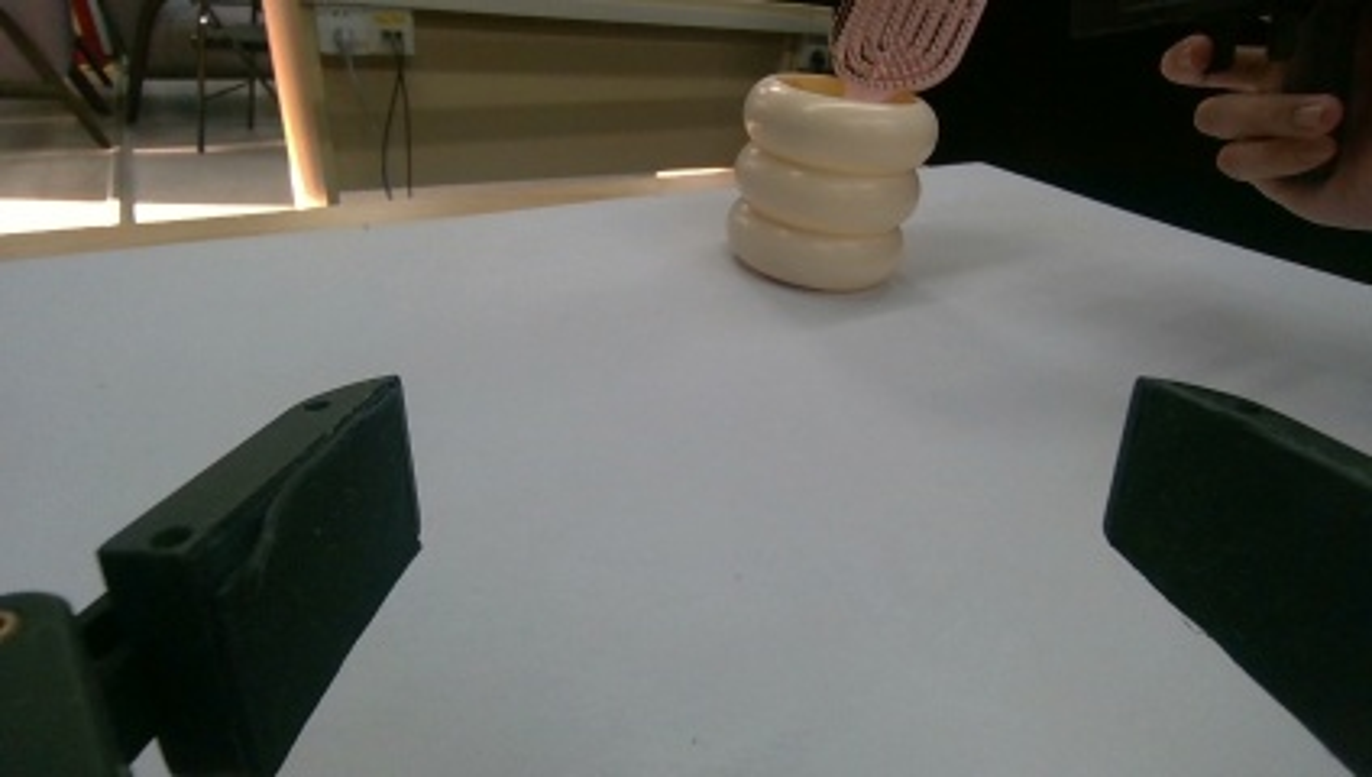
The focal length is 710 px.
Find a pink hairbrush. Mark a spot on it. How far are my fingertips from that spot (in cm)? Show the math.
Where the fingertips would meet: at (749, 401), depth ≈ 11.2 cm
Pink hairbrush: at (878, 46), depth ≈ 36.0 cm
Ahead = object depth − fingertip depth = 36.0 − 11.2 = 24.8 cm
Right of the fingertips ≈ 8.9 cm
Down from the fingertips ≈ -17.8 cm
Total distance = √(ahead² + right² + down²) = √(24.8² + 8.9² + (-17.8)²) = 31.8 cm
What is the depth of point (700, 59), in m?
1.670
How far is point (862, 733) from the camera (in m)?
0.169
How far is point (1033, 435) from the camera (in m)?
0.294
